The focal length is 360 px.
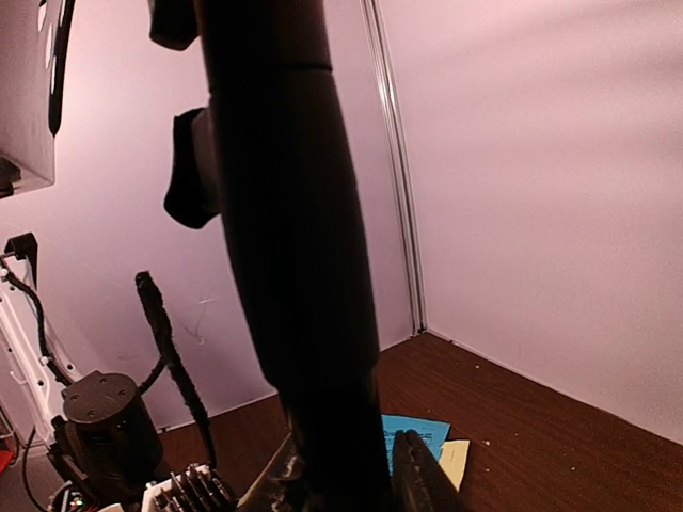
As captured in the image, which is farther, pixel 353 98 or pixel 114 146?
pixel 353 98

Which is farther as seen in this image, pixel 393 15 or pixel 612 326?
pixel 393 15

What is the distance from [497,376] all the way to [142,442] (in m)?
0.609

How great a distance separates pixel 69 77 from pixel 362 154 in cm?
63.3

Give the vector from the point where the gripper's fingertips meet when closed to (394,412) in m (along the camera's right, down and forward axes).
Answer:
(0.081, 0.220, 0.490)

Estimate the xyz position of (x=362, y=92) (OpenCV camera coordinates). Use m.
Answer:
(0.035, -0.358, 0.753)

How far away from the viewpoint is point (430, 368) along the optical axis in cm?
69.3

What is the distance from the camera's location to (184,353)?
2.141 ft

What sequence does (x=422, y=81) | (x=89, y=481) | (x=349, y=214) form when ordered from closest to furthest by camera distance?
(x=349, y=214), (x=89, y=481), (x=422, y=81)

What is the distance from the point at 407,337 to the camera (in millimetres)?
886

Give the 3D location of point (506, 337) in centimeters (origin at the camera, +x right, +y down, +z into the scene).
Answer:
(30.8, 16.2, 63.9)

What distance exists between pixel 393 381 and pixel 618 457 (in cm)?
43.4

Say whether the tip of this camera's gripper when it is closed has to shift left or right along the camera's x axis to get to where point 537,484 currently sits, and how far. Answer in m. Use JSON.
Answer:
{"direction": "right", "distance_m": 0.247}

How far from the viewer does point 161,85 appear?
1.868ft

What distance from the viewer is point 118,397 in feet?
0.618

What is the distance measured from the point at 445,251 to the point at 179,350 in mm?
589

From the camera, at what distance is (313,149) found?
0.170ft

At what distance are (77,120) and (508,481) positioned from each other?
90.3 centimetres

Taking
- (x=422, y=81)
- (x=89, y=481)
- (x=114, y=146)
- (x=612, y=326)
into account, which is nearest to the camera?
(x=89, y=481)

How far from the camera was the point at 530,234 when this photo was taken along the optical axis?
0.550m

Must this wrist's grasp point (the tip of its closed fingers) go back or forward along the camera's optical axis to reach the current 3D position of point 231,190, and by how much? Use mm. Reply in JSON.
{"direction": "back", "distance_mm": 39}

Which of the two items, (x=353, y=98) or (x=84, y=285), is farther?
(x=353, y=98)

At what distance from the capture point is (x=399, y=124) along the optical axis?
79.1 cm

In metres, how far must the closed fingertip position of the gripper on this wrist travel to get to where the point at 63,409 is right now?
0.208

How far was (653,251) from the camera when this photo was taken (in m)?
0.360

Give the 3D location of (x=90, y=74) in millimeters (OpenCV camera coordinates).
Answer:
(-477, -333, 499)

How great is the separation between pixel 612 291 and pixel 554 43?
1.236 feet
